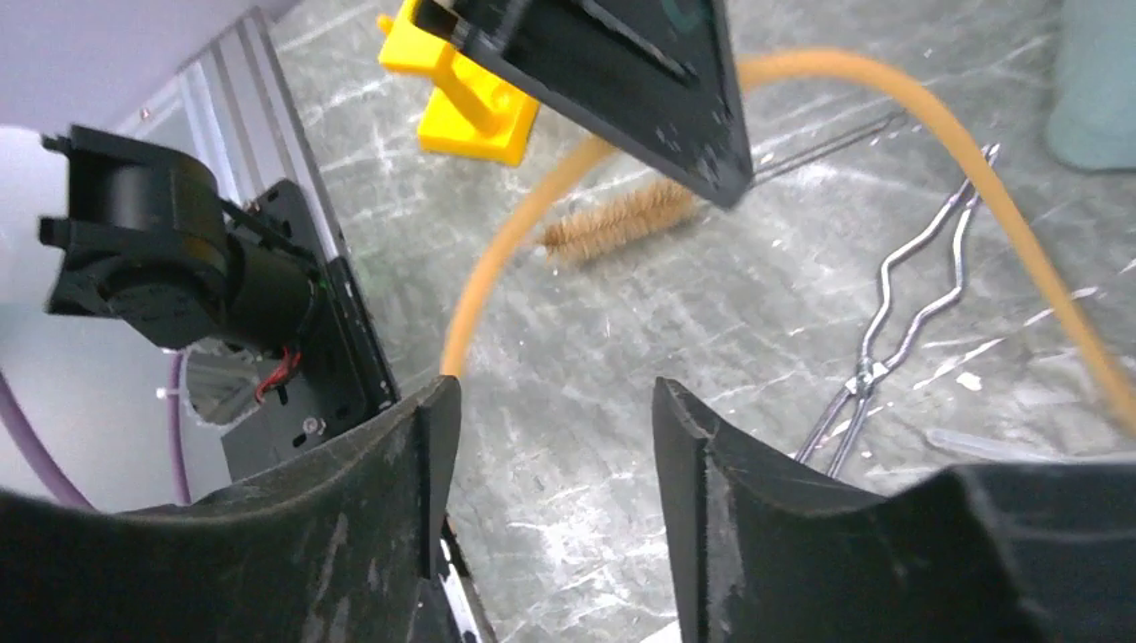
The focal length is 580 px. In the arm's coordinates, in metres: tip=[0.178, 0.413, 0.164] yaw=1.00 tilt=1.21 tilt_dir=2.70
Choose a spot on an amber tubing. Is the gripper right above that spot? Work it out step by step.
Amber tubing: at (799, 63)
Going straight down, the gripper lands at: (672, 447)
Offset right in the picture ~ 0.081 m
Offset up in the picture ~ 0.201 m
Picture right, in the arm's axes = (cos(yaw), sin(yaw)) = (cos(1.00), sin(1.00)) = (0.540, 0.841)
Picture up, in the arm's axes = (-sin(yaw), cos(yaw)) = (-0.841, 0.540)
Move = offset right * picture right + offset up * picture up = 0.081 * (0.540, 0.841) + 0.201 * (-0.841, 0.540) = (-0.125, 0.177) m
Target = tip + move = (0.178, 0.413) + (-0.125, 0.177) = (0.053, 0.590) m
Length of the move = sqrt((-0.125)**2 + 0.177**2) = 0.217 m
Lined up (within 0.02 m)? 0.217 >= 0.02, so no
